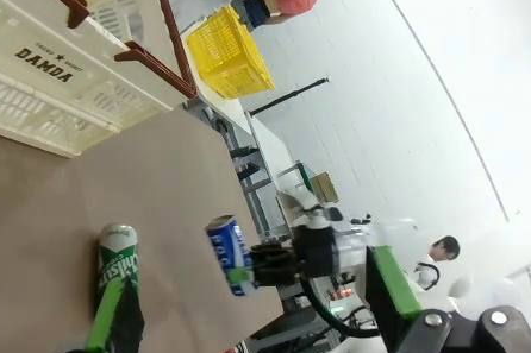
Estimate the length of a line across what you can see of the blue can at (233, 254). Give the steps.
True span ≈ 5.0 cm
Edges: (219, 261), (248, 249)
Apparent span = √((248 − 219)² + (261 − 249)²) = 31 px
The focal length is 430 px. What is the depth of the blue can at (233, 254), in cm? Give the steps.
Depth = focal length × true span / apparent span = 430 × 5.0 / 31 = 69.4 cm
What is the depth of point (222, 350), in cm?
74.5
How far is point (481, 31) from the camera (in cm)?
403.4
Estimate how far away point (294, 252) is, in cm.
68.6
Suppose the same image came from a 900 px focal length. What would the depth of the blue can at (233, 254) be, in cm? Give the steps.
Depth = focal length × true span / apparent span = 900 × 5.0 / 31 = 145.2 cm
